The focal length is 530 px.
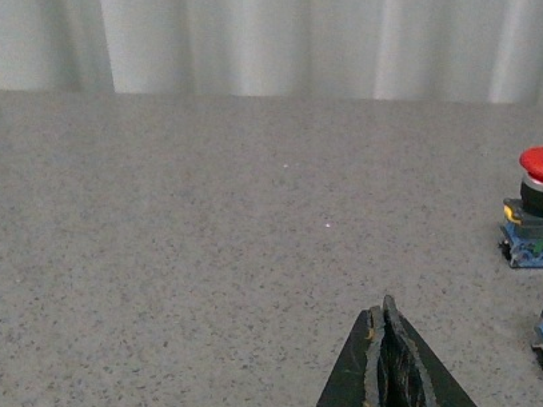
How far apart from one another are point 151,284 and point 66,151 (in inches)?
9.59

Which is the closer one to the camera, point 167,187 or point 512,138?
point 167,187

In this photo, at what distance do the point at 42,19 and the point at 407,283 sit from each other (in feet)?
1.807

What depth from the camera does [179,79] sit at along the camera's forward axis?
0.673m

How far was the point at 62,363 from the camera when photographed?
0.948 ft

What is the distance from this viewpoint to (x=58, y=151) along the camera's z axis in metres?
0.531

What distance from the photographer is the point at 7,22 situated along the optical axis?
64.6 cm

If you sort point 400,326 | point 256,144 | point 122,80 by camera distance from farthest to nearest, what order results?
point 122,80, point 256,144, point 400,326

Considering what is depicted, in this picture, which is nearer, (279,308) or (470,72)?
(279,308)

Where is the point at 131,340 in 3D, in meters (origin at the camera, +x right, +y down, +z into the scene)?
(-0.077, 0.076, 0.301)

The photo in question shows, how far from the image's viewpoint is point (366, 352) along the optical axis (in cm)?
8.1

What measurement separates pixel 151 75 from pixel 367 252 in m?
0.409

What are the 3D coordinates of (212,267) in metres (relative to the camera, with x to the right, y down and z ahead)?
(-0.038, 0.042, 0.358)

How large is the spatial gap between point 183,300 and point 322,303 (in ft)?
0.276

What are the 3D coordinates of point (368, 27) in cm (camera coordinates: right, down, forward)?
(11.3, -20.4, 61.0)

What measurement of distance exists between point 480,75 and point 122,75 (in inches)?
17.15

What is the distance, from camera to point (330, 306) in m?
0.319

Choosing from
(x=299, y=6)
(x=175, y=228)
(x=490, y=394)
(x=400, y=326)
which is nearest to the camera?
(x=400, y=326)

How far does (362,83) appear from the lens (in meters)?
0.642

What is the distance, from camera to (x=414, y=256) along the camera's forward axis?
35.9cm

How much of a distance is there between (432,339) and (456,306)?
1.37 inches

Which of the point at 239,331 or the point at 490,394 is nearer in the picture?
the point at 490,394

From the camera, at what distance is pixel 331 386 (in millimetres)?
75
